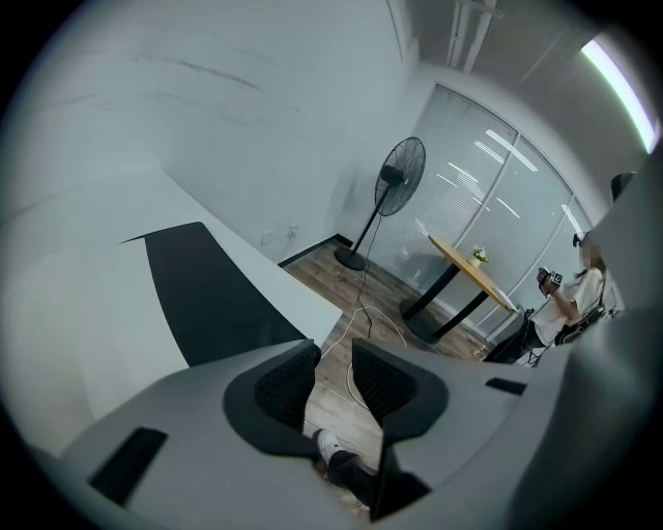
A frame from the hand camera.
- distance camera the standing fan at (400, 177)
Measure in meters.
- 1.286 m
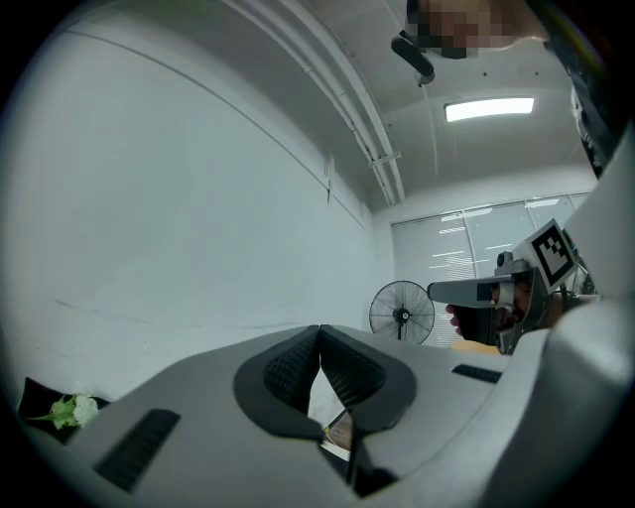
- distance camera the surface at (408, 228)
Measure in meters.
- 2.074 m
